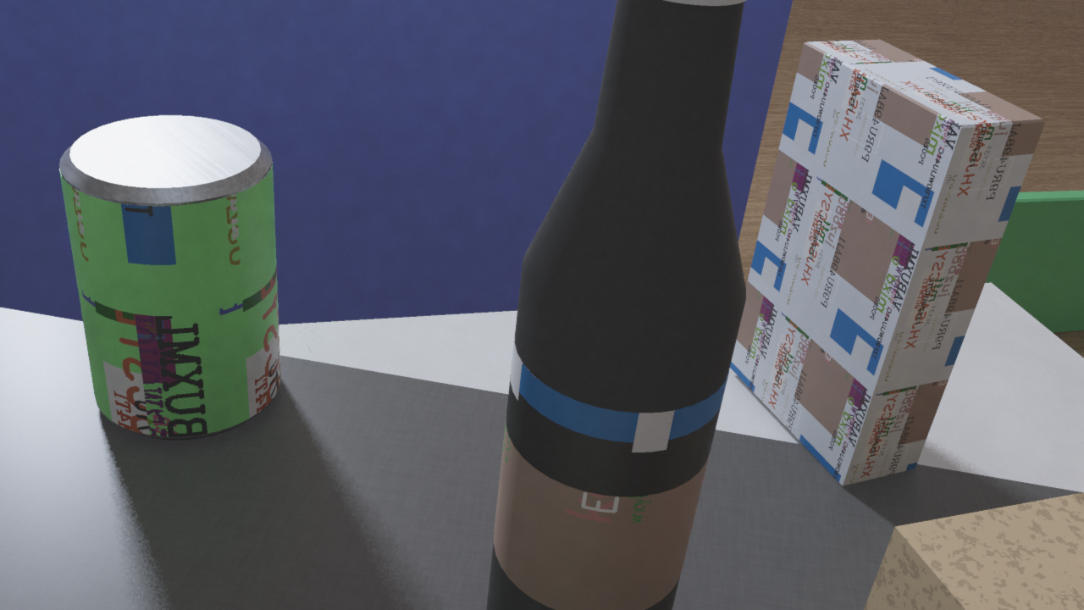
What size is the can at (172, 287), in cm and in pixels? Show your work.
Physical span ~ 12.5 cm
Endpoints: (163, 116), (181, 438)
Span in the image = sqrt((181 - 163)**2 + (438 - 116)**2) = 323 px
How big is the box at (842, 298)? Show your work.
Physical span ~ 16.3 cm
Endpoints: (792, 433), (931, 64)
Span in the image = sqrt((931 - 792)**2 + (433 - 64)**2) = 394 px
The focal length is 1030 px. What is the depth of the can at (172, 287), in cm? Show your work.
Depth = focal length * physical span / span in the image = 1030 * 12.5 / 323 = 39.9 cm
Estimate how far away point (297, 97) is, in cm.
75.0
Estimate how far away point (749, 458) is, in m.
0.433
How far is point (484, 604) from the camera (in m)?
0.351
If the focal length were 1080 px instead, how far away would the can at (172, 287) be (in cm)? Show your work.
Depth = focal length * physical span / span in the image = 1080 * 12.5 / 323 = 41.8 cm
